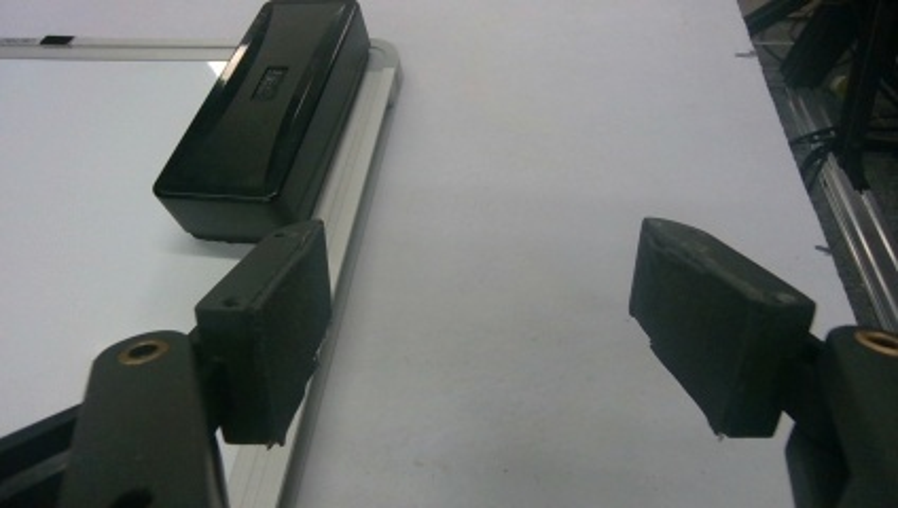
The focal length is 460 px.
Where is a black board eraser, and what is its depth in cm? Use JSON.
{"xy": [238, 185], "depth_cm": 16.0}
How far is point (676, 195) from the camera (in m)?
0.190
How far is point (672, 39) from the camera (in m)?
0.250
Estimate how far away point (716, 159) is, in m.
0.200
